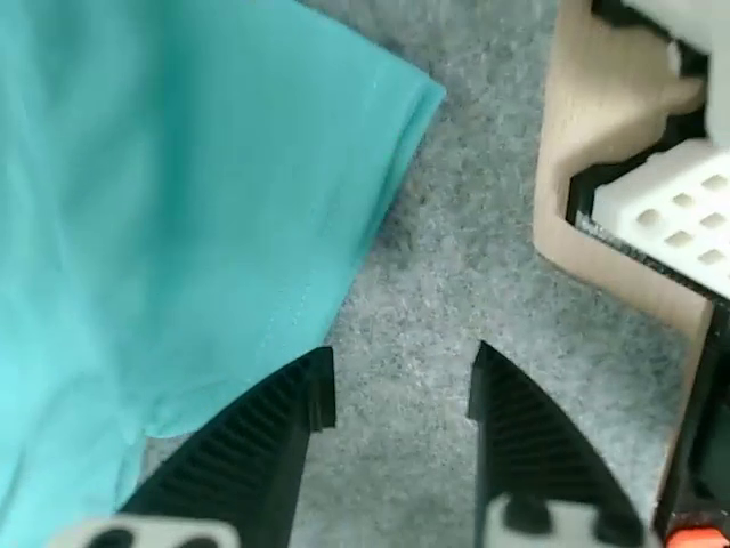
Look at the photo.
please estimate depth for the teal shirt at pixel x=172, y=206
148 millimetres
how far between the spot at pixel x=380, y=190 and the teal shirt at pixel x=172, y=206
60 millimetres
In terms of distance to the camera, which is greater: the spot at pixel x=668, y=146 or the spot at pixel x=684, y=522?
the spot at pixel x=684, y=522
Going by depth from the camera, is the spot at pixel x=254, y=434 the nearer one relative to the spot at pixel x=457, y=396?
yes
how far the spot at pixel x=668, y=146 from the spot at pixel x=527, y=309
59 millimetres
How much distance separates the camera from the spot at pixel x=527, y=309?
162 millimetres
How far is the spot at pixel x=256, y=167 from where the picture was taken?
143 millimetres
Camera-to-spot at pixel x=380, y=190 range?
146 millimetres
